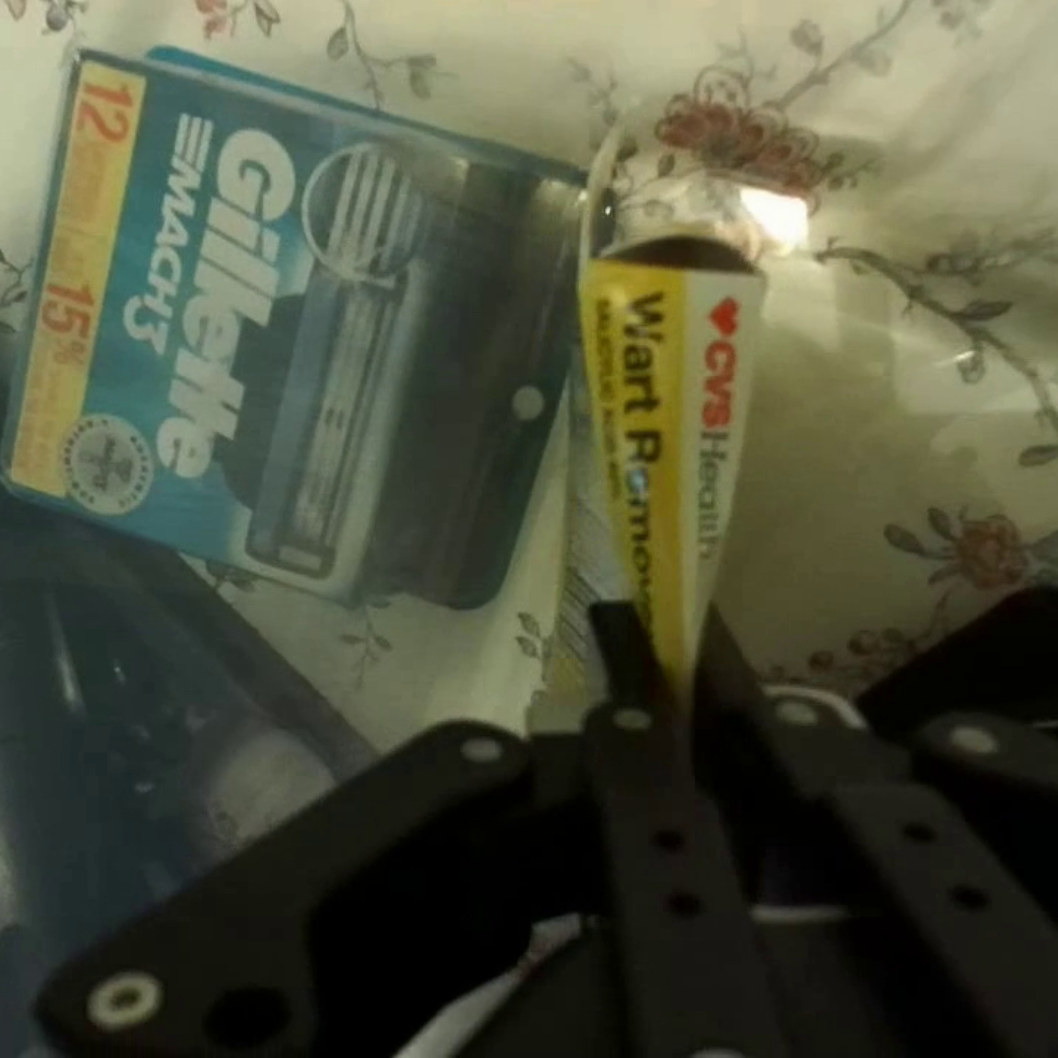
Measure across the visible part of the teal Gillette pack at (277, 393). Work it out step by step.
Physical size ≈ 9.3 cm
Edge pixels: (234, 566), (349, 107)
Size in the image = √((349 − 234)² + (566 − 107)²) = 473 px
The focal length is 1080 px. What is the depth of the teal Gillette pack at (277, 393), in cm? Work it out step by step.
Depth = focal length × physical size / size in the image = 1080 × 9.3 / 473 = 21.2 cm
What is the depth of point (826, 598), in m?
0.230
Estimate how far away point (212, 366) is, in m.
0.215
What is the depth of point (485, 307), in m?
0.218
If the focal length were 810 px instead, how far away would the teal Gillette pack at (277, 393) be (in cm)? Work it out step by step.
Depth = focal length × physical size / size in the image = 810 × 9.3 / 473 = 15.9 cm
